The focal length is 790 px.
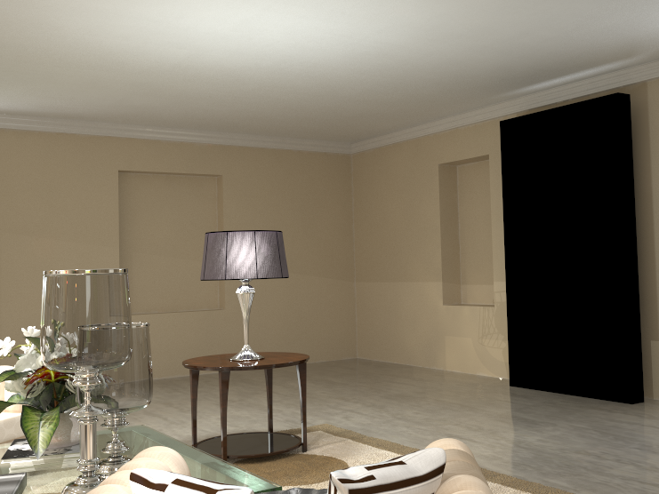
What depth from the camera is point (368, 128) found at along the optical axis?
7.78 m

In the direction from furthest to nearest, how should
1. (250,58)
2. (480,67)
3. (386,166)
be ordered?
(386,166), (480,67), (250,58)

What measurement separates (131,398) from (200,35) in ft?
8.98

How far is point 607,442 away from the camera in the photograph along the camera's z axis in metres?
4.18

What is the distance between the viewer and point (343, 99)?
6.42 metres

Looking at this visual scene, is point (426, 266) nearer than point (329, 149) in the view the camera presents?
Yes

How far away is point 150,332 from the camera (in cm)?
744

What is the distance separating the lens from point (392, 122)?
7.47 meters

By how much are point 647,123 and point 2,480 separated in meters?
4.65

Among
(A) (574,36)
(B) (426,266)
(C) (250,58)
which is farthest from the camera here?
(B) (426,266)

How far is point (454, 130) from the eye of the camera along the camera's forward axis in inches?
284

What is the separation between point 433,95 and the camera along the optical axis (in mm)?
6334

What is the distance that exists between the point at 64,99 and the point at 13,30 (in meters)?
1.78

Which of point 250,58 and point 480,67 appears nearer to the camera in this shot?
point 250,58

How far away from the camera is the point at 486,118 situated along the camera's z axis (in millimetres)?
6782

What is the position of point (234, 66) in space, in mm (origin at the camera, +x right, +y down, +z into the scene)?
(-642, -1225, 5344)

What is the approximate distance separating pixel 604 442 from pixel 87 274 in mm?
3060

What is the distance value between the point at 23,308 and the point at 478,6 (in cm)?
471

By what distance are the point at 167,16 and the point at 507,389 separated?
3737mm

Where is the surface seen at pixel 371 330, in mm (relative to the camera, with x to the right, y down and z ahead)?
(447, 884, 8395)

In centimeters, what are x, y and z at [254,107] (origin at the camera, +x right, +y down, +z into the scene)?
(-63, -119, 668)

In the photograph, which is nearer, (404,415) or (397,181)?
(404,415)

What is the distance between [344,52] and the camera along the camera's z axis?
505 centimetres
